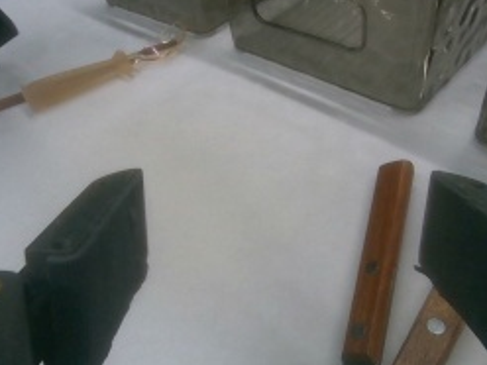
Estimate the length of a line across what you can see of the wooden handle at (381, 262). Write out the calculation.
Physical span ≈ 1.3 cm
Endpoints: (362, 259), (395, 265)
Apparent span = √((395 - 362)² + (265 - 259)²) = 34 px
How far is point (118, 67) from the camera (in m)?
0.321
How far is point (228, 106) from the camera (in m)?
0.275
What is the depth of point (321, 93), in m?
0.270
